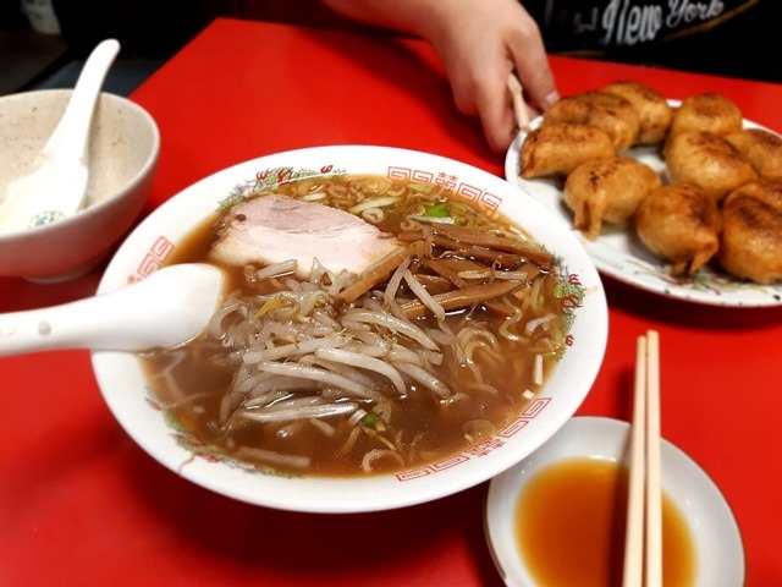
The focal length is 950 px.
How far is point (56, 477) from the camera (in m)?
0.394
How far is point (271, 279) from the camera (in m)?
0.434
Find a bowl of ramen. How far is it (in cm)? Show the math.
Location: (359, 329)
Endpoints: (92, 358), (605, 303)
Size in pixels = sqrt((605 - 92)**2 + (358 - 303)**2) = 516 px
Physical size ~ 21.4 cm
Distance = focal length * physical size / size in pixels = 950 * 21.4 / 516 = 39.4 cm
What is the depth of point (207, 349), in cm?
39.6
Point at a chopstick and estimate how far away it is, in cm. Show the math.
Location: (518, 103)
Endpoints: (512, 72), (524, 131)
Size in pixels = sqrt((524 - 512)**2 + (131 - 72)**2) = 60 px
Physical size ~ 3.6 cm
Distance = focal length * physical size / size in pixels = 950 * 3.6 / 60 = 57.0 cm
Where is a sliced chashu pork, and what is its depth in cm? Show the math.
Location: (299, 236)
Endpoints: (221, 229), (397, 243)
Size in pixels = sqrt((397 - 221)**2 + (243 - 229)**2) = 177 px
Physical size ~ 8.4 cm
Distance = focal length * physical size / size in pixels = 950 * 8.4 / 177 = 45.1 cm
